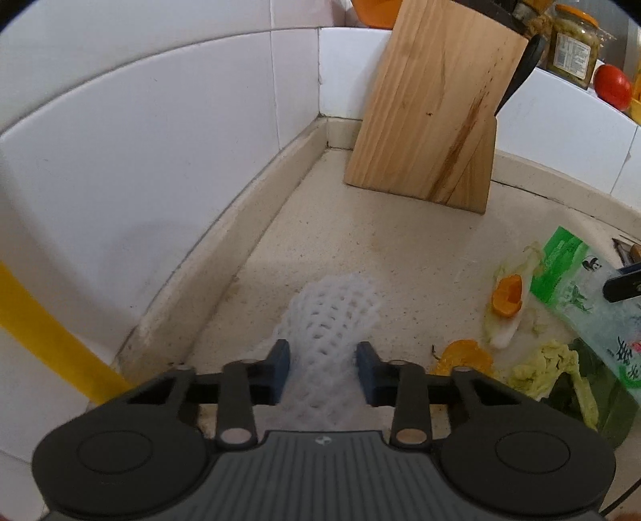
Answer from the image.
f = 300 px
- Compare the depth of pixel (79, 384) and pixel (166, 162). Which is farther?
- pixel (166, 162)
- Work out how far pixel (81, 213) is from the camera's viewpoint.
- 9.6 cm
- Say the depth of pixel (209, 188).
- 18.6 cm
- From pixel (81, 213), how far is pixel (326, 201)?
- 22.1 cm
